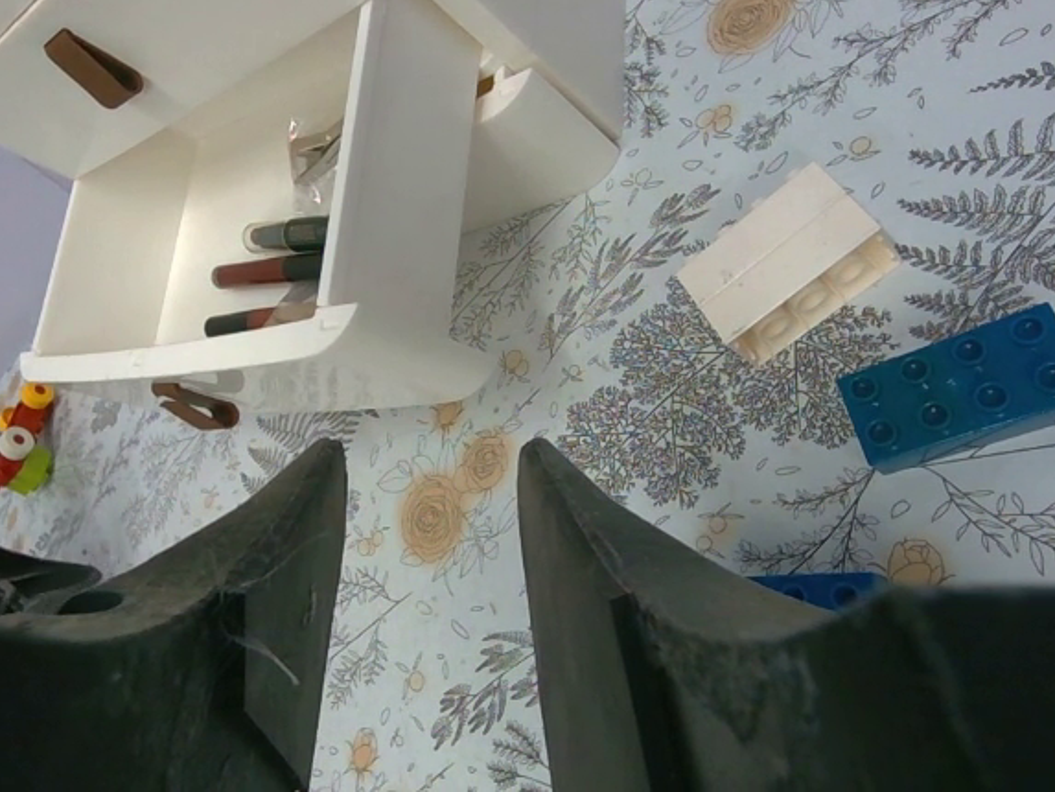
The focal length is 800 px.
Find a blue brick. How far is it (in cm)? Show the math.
Position in the image: (998, 382)
Edge pixels: (950, 338), (987, 442)
Size in pixels = √((987 − 950)² + (442 − 338)²) = 110 px
True size ≈ 3.4 cm
Distance = focal length × true size / size in pixels = 800 × 3.4 / 110 = 24.7 cm
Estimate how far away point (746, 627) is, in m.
0.07
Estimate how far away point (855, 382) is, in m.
0.27
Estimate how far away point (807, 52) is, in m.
0.34
